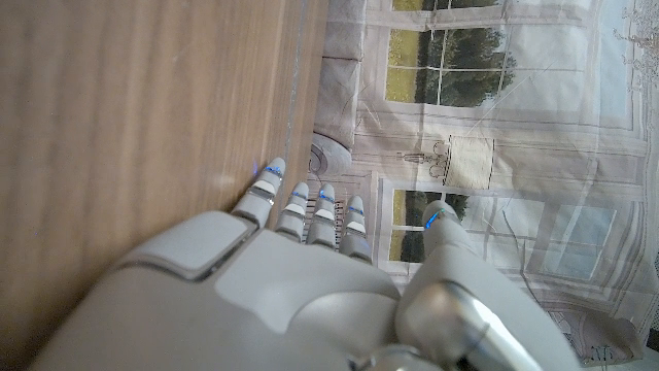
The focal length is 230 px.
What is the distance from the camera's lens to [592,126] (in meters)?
0.505

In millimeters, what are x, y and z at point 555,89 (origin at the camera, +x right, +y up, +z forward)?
(483, 210, 498)

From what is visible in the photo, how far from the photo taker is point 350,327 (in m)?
0.058

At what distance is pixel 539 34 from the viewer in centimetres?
48.7

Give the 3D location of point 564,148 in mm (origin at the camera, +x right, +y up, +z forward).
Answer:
(520, 93, 515)

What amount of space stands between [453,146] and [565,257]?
15.00 inches

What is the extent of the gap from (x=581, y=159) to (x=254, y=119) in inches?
27.87

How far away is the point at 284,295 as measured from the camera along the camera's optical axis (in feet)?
0.197

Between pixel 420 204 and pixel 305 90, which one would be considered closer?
pixel 305 90

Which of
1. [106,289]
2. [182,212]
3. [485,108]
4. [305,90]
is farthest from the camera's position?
[485,108]

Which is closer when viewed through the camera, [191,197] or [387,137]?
[191,197]

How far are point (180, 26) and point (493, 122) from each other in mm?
636

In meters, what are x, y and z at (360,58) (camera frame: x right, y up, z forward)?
(0.064, 0.295, 0.539)

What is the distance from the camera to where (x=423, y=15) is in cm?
53.0

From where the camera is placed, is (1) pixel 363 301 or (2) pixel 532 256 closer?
(1) pixel 363 301

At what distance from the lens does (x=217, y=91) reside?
0.107 m

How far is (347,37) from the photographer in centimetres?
53.9

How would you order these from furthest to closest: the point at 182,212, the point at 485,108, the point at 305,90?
the point at 485,108 → the point at 305,90 → the point at 182,212

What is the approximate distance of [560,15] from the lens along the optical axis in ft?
1.577

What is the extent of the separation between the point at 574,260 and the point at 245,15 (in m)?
0.813

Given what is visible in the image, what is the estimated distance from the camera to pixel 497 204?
0.565m

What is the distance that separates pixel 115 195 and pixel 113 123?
1.8cm

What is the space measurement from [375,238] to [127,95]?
54.5 centimetres
